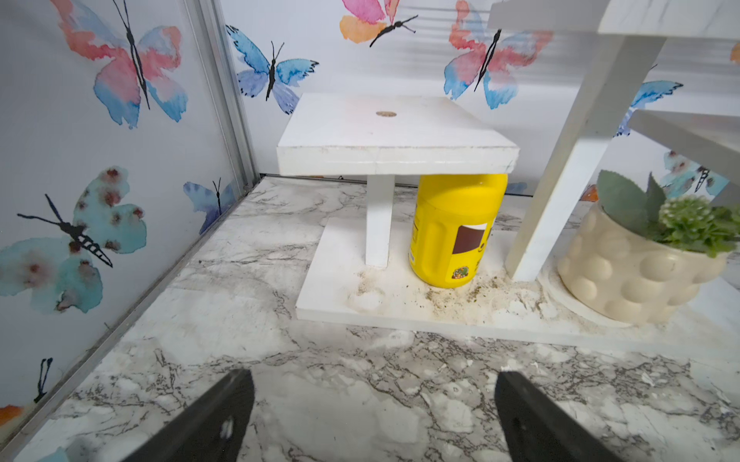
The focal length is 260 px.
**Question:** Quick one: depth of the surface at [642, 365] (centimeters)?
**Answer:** 22.8 cm, roughly.

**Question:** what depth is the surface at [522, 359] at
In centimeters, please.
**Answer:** Close to 22.9 cm.

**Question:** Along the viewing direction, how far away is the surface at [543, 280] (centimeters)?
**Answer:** Depth: 28.0 cm.

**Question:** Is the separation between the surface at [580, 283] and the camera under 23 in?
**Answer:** Yes

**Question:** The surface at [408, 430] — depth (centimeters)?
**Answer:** The depth is 18.7 cm.

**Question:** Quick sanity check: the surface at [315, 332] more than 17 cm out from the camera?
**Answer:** Yes

